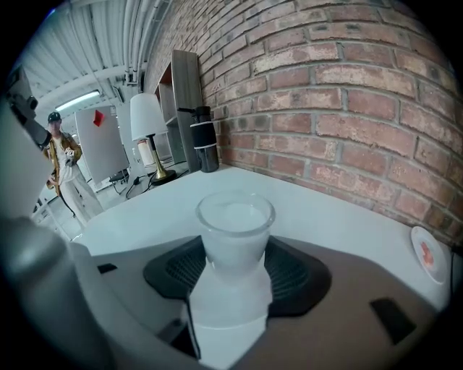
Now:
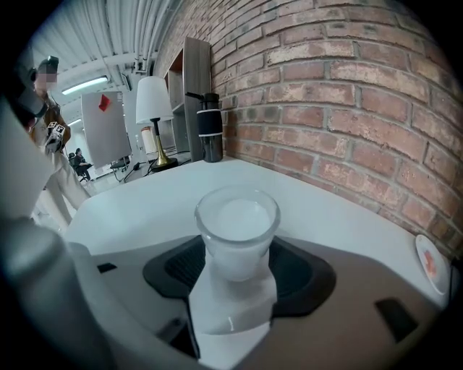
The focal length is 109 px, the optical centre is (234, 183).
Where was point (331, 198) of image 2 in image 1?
[324, 199]
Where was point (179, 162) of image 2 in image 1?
[177, 174]
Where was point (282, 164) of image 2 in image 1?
[275, 169]
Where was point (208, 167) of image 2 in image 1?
[206, 176]
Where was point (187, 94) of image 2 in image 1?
[178, 109]
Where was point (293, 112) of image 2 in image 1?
[282, 120]
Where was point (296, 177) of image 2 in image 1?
[289, 181]
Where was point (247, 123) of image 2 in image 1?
[239, 132]
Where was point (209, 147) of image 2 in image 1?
[204, 155]
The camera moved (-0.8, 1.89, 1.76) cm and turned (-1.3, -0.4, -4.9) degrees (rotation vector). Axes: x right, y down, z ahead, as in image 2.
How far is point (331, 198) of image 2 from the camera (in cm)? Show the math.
In image 1: (324, 199)
Lens distortion: too large to triangulate
Estimated depth ~ 20.7 cm
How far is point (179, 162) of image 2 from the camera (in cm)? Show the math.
In image 1: (177, 174)
Lens distortion: small
Corrected for the turn = (177, 174) rotated by (1.3, 0.4, 4.9) degrees = (179, 167)
Disparity in y = 167 - 162 = 5 px, too small to triangulate
Estimated depth ~ 49.5 cm
